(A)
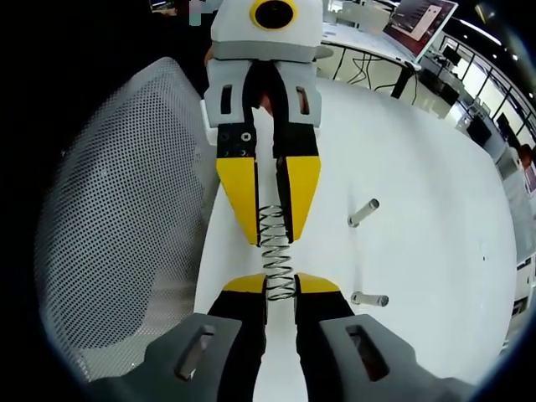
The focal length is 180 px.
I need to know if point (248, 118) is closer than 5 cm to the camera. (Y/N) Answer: N
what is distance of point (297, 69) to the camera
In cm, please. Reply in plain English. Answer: It's 10.8 cm away.
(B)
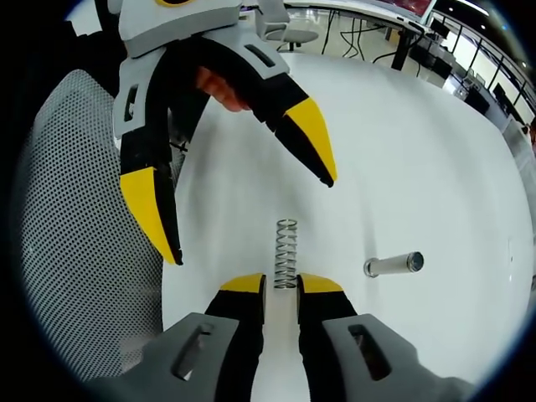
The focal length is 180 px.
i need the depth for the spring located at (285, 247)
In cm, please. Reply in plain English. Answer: 12.7 cm.
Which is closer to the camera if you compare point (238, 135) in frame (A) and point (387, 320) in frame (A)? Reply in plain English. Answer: That would be point (238, 135) in frame (A).
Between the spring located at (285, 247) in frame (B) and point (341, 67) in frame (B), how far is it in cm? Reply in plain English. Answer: Somewhere around 34.2 cm.
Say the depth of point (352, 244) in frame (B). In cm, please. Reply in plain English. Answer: Roughly 13.1 cm.
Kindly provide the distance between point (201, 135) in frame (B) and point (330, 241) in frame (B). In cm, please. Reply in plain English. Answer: Just about 18.1 cm.
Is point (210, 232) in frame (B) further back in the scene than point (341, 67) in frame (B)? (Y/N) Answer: N
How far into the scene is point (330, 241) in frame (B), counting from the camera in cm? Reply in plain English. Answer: 13.4 cm.
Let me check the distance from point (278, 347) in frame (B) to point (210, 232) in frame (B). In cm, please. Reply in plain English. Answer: About 11.1 cm, straight-line.
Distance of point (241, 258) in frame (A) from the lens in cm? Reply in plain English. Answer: I'd estimate 19.2 cm.
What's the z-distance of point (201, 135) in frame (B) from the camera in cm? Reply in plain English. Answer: Its depth is about 19.1 cm.
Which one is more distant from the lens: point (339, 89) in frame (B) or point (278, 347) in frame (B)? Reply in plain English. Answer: Point (339, 89) in frame (B).
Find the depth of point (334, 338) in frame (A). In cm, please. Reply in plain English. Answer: 4.3 cm.
